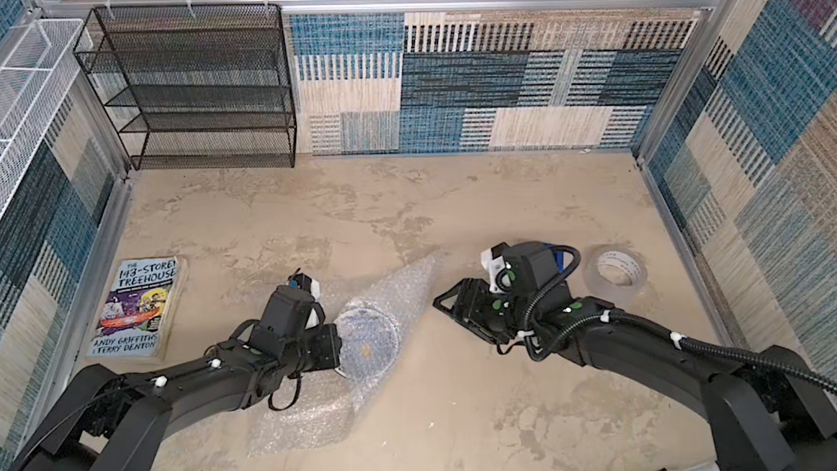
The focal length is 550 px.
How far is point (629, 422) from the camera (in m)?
0.867
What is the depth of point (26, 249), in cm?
92.5
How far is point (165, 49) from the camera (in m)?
1.041
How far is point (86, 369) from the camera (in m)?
0.491
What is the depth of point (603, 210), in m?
1.141
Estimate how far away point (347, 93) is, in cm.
114.7
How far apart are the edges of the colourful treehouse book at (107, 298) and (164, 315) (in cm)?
12.1
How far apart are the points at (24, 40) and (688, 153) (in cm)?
124.8
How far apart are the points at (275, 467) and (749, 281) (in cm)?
85.2
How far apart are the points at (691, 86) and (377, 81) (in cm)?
63.0
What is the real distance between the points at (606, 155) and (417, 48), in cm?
52.4
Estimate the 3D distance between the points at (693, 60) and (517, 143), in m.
0.373
